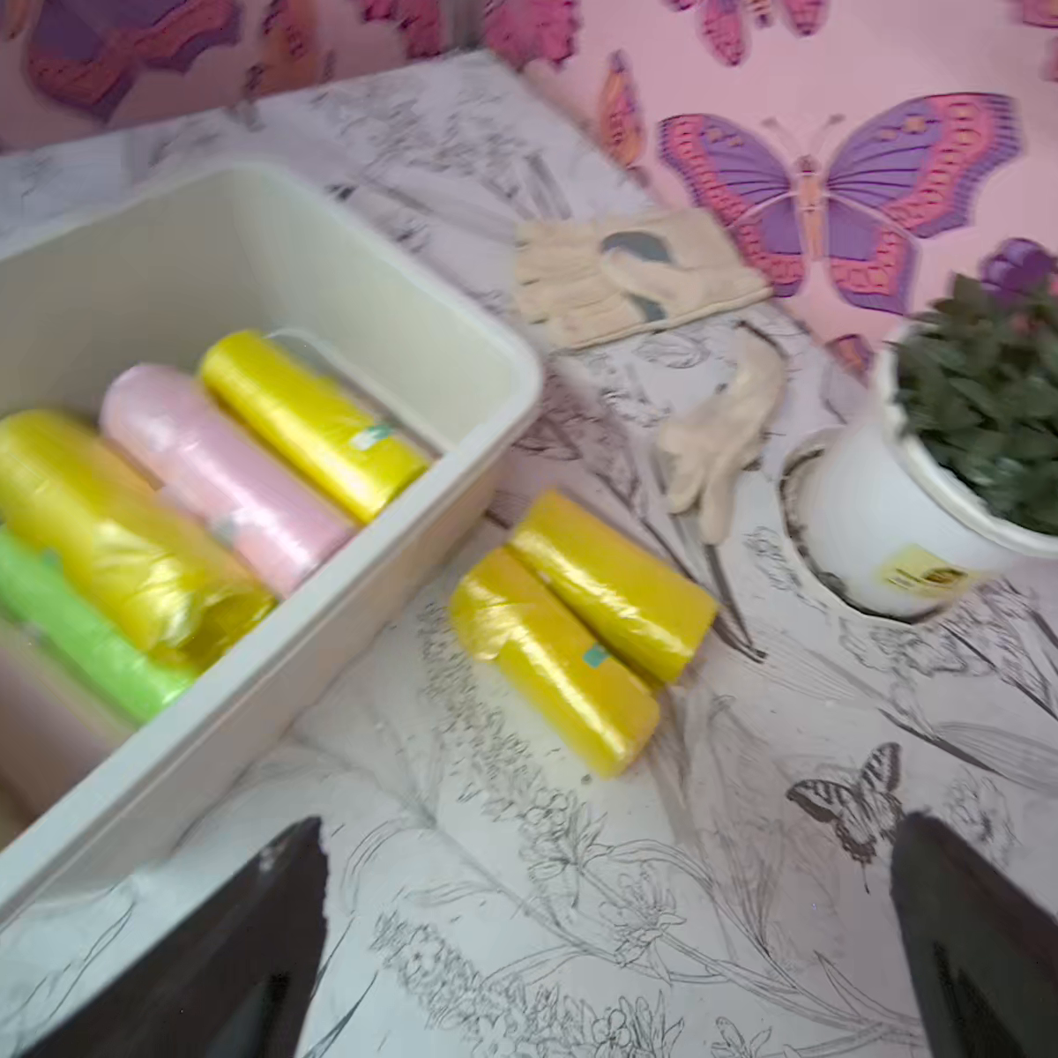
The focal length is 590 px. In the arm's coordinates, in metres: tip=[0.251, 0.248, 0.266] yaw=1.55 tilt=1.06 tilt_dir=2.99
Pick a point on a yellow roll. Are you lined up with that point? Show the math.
Yellow roll: at (513, 622)
Where the gripper would land if lowered vertically: (501, 912)
Offset right in the picture ~ -0.011 m, after correcting for the viewing angle (in raw pixels, the point is right of the landing spot)
Offset up in the picture ~ 0.127 m
Picture right, in the arm's axes = (cos(yaw), sin(yaw)) = (cos(1.55), sin(1.55)) = (0.021, 1.000)
Picture up, in the arm's axes = (-sin(yaw), cos(yaw)) = (-1.000, 0.021)
Move = offset right * picture right + offset up * picture up = -0.011 * (0.021, 1.000) + 0.127 * (-1.000, 0.021) = (-0.127, -0.008) m
Target = tip + move = (0.251, 0.248) + (-0.127, -0.008) = (0.124, 0.240) m
Length of the move = sqrt((-0.127)**2 + (-0.008)**2) = 0.127 m
Lined up (within 0.02 m)? 0.127 >= 0.02, so no
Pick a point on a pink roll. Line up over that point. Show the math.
Pink roll: at (225, 479)
Where the gripper would land if lowered vertically: (501, 912)
Offset right in the picture ~ -0.157 m
Offset up in the picture ~ 0.164 m
Picture right, in the arm's axes = (cos(yaw), sin(yaw)) = (cos(1.55), sin(1.55)) = (0.021, 1.000)
Picture up, in the arm's axes = (-sin(yaw), cos(yaw)) = (-1.000, 0.021)
Move = offset right * picture right + offset up * picture up = -0.157 * (0.021, 1.000) + 0.164 * (-1.000, 0.021) = (-0.167, -0.154) m
Target = tip + move = (0.251, 0.248) + (-0.167, -0.154) = (0.084, 0.094) m
Length of the move = sqrt((-0.167)**2 + (-0.154)**2) = 0.227 m
Already lined up (within 0.02 m)? 0.227 >= 0.02, so no
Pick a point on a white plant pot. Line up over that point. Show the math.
White plant pot: at (906, 538)
Where the gripper would land if lowered vertically: (501, 912)
Offset right in the picture ~ 0.222 m
Offset up in the picture ~ 0.185 m
Picture right, in the arm's axes = (cos(yaw), sin(yaw)) = (cos(1.55), sin(1.55)) = (0.021, 1.000)
Picture up, in the arm's axes = (-sin(yaw), cos(yaw)) = (-1.000, 0.021)
Move = offset right * picture right + offset up * picture up = 0.222 * (0.021, 1.000) + 0.185 * (-1.000, 0.021) = (-0.180, 0.226) m
Target = tip + move = (0.251, 0.248) + (-0.180, 0.226) = (0.071, 0.474) m
Length of the move = sqrt((-0.180)**2 + 0.226**2) = 0.289 m
Already lined up (within 0.02 m)? 0.289 >= 0.02, so no
